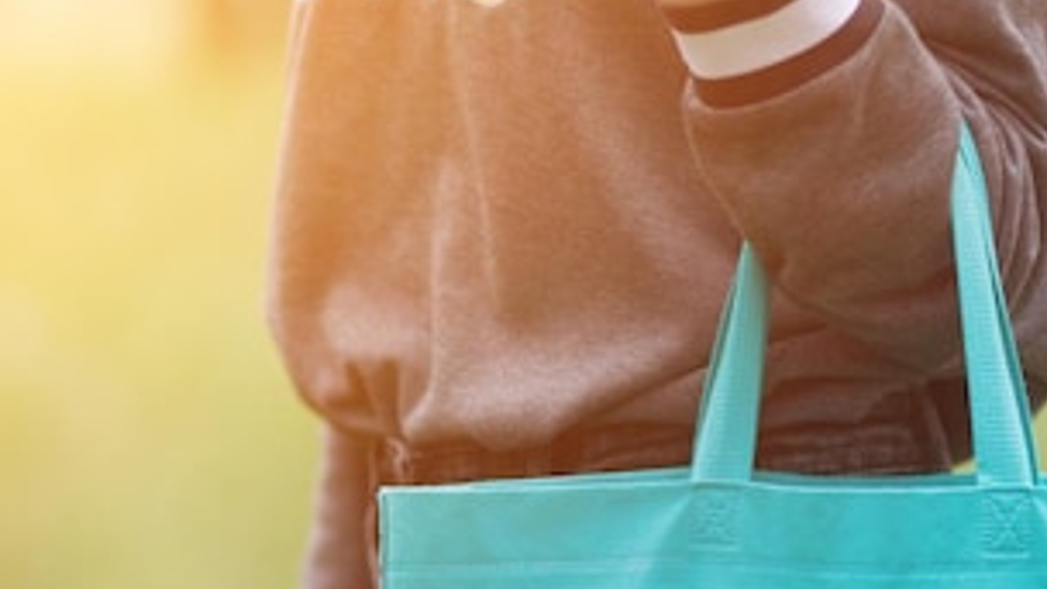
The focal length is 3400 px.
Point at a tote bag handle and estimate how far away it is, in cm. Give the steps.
Pixel: (976, 339)
Endpoints: (704, 401), (1010, 322)
Span in pixels = sqrt((1010 - 704)^2 + (401 - 322)^2) = 316 px
True span: about 12.7 cm
Depth = focal length * true span / span in pixels = 3400 * 12.7 / 316 = 136.6 cm
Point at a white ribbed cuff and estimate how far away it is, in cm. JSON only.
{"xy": [773, 29], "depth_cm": 135.0}
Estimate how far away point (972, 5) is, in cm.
144.0
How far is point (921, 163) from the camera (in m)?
1.382
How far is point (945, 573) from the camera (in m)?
1.345
